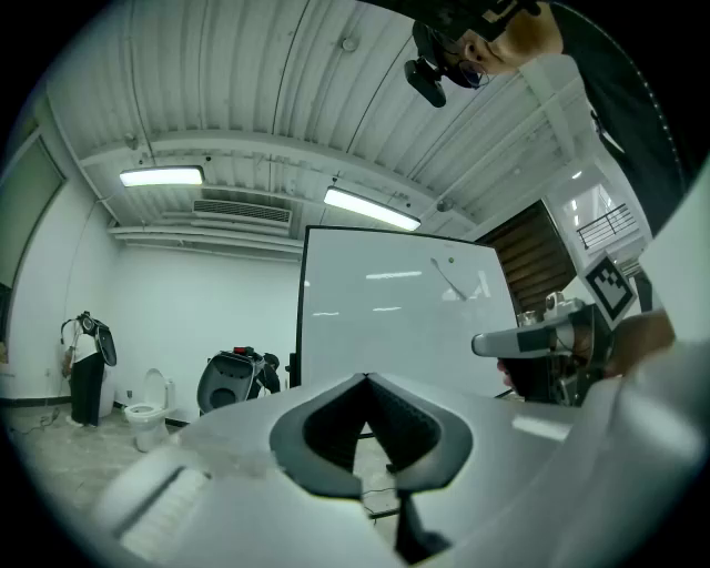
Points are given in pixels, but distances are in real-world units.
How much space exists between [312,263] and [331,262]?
0.263 feet

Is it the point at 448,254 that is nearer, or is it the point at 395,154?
the point at 448,254

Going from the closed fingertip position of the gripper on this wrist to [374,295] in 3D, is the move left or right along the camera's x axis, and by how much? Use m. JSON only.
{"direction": "right", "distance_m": 0.067}

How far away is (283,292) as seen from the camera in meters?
2.340

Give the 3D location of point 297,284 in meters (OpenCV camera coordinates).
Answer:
(-0.881, -0.012, 2.449)

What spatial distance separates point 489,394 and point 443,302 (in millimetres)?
523

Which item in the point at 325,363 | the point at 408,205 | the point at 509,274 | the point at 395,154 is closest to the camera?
the point at 325,363

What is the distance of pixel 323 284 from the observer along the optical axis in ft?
2.187

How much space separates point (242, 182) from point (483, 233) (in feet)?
11.025

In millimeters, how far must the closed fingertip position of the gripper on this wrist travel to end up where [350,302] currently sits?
549

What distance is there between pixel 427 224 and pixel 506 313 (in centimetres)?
193.1

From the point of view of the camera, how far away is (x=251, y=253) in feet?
7.338

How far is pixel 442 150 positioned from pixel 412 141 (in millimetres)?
343

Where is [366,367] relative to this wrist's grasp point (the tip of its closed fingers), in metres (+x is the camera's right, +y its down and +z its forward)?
(0.031, 0.253, 0.474)

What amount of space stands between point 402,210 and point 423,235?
57.78 inches

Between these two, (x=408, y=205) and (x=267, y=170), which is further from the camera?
(x=408, y=205)

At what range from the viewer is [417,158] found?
142.4cm

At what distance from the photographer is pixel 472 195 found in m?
1.799

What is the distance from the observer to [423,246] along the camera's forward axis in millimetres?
814

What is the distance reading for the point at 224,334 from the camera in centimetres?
187.6

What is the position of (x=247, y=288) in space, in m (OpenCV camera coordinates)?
(-1.554, 0.052, 2.161)

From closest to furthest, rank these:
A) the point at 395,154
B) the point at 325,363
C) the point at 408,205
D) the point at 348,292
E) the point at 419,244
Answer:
1. the point at 325,363
2. the point at 348,292
3. the point at 419,244
4. the point at 395,154
5. the point at 408,205

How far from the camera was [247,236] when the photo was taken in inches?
74.02

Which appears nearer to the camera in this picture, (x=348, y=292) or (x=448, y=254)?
(x=348, y=292)

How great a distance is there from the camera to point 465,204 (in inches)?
77.10

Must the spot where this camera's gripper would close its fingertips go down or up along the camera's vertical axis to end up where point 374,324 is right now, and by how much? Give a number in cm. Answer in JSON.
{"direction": "down", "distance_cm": 10.0}

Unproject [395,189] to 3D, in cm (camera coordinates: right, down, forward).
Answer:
(41.6, -102.3, 160.7)
